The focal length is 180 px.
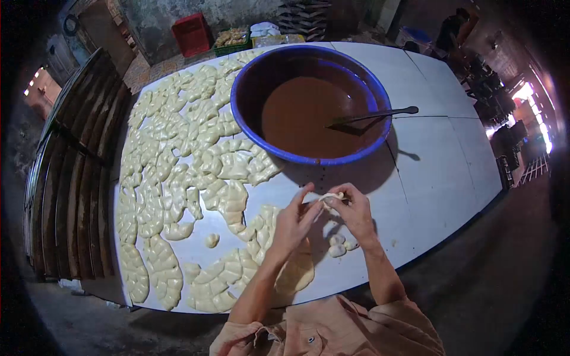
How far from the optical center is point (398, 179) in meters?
0.508

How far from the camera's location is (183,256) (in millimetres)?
423

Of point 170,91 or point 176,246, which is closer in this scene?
point 176,246

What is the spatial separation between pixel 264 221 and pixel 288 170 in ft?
0.505

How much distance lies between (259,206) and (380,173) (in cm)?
37.6

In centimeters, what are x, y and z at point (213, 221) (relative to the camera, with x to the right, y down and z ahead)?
(-19.6, 11.4, 46.2)

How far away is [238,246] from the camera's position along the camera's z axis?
0.438 m

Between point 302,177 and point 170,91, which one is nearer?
point 302,177

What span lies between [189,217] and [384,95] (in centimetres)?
65.0

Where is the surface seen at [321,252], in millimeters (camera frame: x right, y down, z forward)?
(95, 193, 445)

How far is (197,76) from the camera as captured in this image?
61.3 cm

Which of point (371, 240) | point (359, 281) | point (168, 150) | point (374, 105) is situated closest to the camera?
point (371, 240)

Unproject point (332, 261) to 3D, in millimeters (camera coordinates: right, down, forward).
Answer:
(125, 217, 438)

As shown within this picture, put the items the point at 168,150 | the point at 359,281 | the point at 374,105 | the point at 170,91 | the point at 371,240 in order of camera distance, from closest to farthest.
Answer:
the point at 371,240 → the point at 359,281 → the point at 374,105 → the point at 168,150 → the point at 170,91

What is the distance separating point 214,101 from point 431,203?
0.851 meters

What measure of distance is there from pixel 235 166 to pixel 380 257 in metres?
0.431

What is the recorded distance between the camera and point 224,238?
0.446 metres

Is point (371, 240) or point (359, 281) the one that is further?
point (359, 281)

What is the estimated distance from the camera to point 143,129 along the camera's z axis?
55.2 centimetres

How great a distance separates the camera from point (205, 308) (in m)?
0.380

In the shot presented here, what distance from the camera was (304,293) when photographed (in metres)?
0.405

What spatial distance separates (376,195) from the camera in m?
0.492

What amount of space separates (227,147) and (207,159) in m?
0.071
